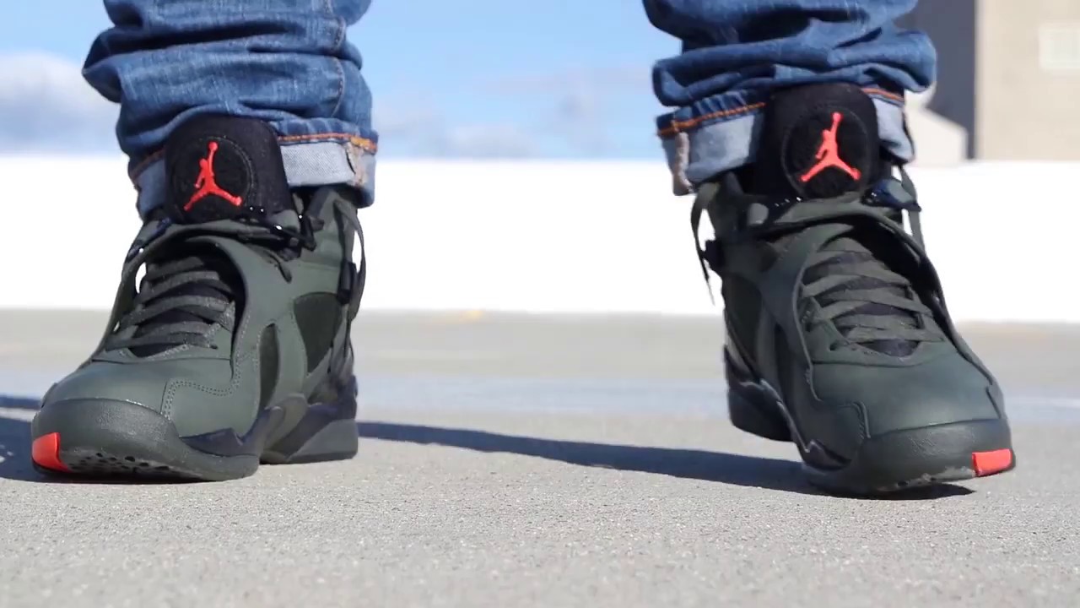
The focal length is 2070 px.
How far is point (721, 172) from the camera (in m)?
1.221
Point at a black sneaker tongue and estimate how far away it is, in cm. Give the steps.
Position in the image: (826, 169)
Endpoints: (798, 87), (893, 355)
Apparent size = √((893 - 798)² + (355 - 87)²) = 284 px
Actual size ≈ 16.2 cm
Distance from the camera = focal length × actual size / apparent size = 2070 × 16.2 / 284 = 118.1 cm
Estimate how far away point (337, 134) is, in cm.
124.3
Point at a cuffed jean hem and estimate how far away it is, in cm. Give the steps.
Position in the image: (739, 133)
Endpoints: (663, 144), (903, 120)
Apparent size = √((903 - 663)² + (144 - 120)²) = 241 px
Actual size ≈ 14.2 cm
Distance from the camera = focal length × actual size / apparent size = 2070 × 14.2 / 241 = 122.0 cm
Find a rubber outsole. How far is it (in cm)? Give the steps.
Position in the image: (174, 453)
Endpoints: (35, 443), (355, 437)
Apparent size = √((355 - 35)² + (443 - 437)²) = 320 px
Actual size ≈ 17.0 cm
Distance from the camera = focal length × actual size / apparent size = 2070 × 17.0 / 320 = 110.0 cm
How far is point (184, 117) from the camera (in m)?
1.211
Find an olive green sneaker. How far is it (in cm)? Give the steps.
Position in the image: (843, 308)
Endpoints: (768, 107), (914, 484)
Apparent size = √((914 - 768)² + (484 - 107)²) = 404 px
Actual size ≈ 22.7 cm
Distance from the camera = focal length × actual size / apparent size = 2070 × 22.7 / 404 = 116.3 cm
